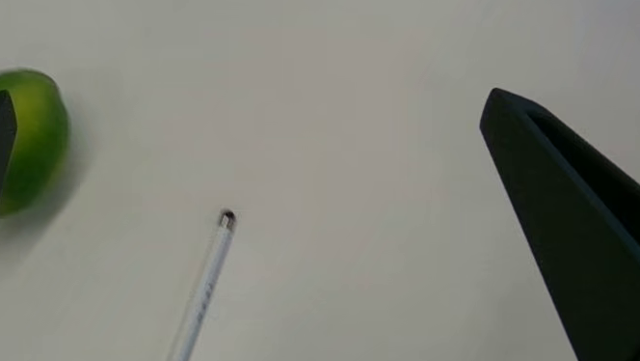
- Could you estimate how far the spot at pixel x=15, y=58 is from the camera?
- 38.0 centimeters
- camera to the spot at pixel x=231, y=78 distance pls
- 38.2 centimeters
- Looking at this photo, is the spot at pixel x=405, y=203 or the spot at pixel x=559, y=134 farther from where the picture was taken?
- The spot at pixel x=405, y=203
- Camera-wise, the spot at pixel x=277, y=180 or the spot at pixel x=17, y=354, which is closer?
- The spot at pixel x=17, y=354
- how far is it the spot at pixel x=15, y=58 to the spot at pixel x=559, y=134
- 36.8 centimeters
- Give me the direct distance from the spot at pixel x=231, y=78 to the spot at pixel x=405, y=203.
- 12.8 centimeters
